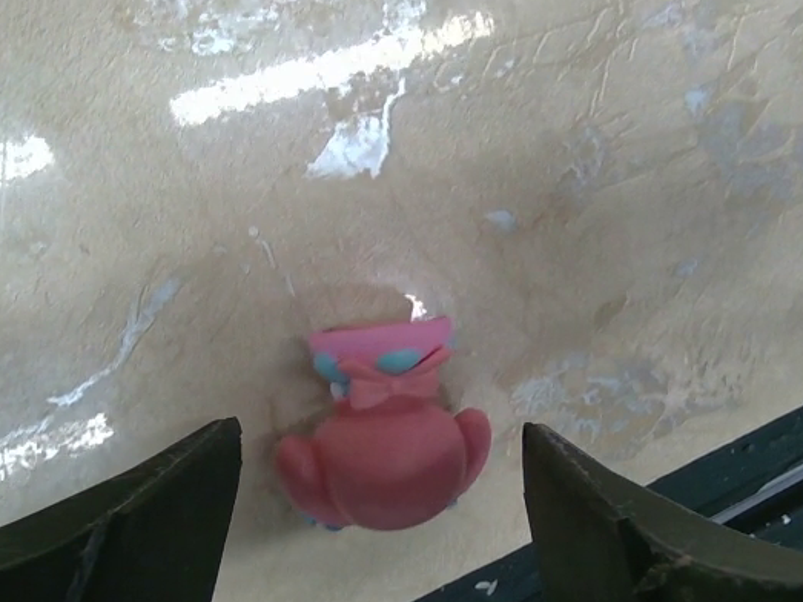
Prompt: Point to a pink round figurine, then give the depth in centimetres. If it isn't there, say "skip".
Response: (387, 453), 15.1 centimeters

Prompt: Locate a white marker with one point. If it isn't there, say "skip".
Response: skip

